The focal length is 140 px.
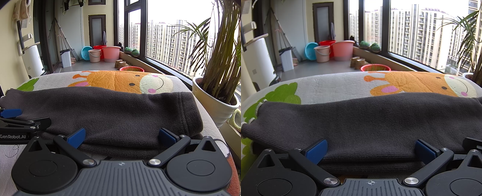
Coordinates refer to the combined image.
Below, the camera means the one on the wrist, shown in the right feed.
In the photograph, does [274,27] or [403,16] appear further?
[274,27]

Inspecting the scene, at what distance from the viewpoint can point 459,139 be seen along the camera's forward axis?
138mm

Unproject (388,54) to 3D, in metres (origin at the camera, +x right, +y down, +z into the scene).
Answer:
(0.333, -0.538, 1.625)

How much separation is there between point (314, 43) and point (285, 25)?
27.09 inches

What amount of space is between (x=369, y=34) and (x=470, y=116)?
208.3cm

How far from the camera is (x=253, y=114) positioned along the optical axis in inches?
7.98

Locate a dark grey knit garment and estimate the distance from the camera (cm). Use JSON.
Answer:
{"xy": [379, 118], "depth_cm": 16.5}

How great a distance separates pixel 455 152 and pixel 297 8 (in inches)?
108.64

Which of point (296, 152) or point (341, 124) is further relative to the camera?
point (341, 124)

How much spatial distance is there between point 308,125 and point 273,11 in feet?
8.728

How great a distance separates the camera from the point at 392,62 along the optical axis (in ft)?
4.926

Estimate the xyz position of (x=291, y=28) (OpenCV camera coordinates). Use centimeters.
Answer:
(-129.0, -126.9, 202.9)

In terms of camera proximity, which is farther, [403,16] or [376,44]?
[376,44]

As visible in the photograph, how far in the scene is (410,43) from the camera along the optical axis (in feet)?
4.535

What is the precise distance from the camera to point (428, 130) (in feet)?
0.491

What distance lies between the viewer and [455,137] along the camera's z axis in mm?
141

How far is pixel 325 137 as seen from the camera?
0.150m

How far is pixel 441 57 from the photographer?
1.116m
